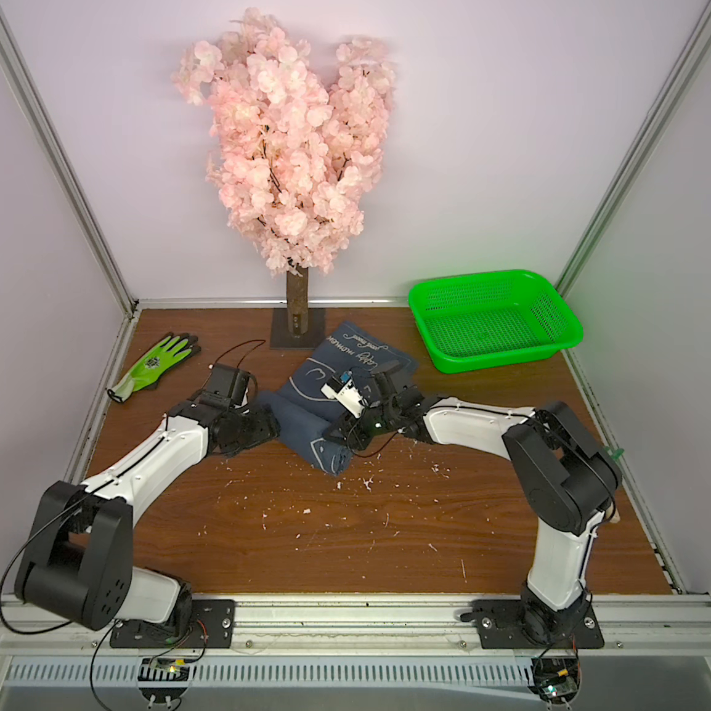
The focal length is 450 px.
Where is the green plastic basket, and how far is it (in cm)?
(496, 319), 118.9 cm
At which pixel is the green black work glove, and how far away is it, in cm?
(176, 347), 111.5 cm
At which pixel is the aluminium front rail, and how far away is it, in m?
(427, 627), 0.760 m
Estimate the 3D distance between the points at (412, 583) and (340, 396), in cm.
35.1
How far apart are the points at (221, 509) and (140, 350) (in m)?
0.482
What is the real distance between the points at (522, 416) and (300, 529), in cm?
48.8
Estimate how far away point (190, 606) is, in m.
0.690
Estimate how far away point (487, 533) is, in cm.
85.2
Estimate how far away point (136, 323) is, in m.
1.218
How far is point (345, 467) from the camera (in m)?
0.891
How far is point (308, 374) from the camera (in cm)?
107.4
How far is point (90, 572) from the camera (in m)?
0.427
